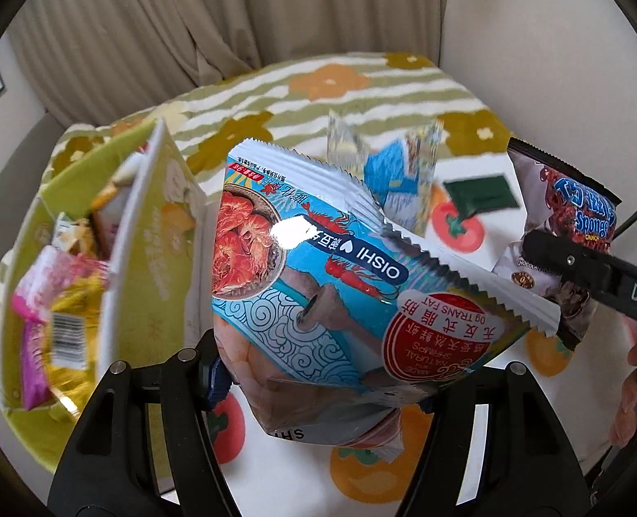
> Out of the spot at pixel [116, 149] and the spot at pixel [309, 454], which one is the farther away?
the spot at pixel [116, 149]
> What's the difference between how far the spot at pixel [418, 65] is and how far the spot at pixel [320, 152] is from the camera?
19.3 cm
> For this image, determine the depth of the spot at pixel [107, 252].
15.5 cm
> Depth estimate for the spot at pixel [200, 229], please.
24.8 cm
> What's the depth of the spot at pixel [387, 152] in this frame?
17.4 cm
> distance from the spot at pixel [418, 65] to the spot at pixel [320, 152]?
68.7 cm
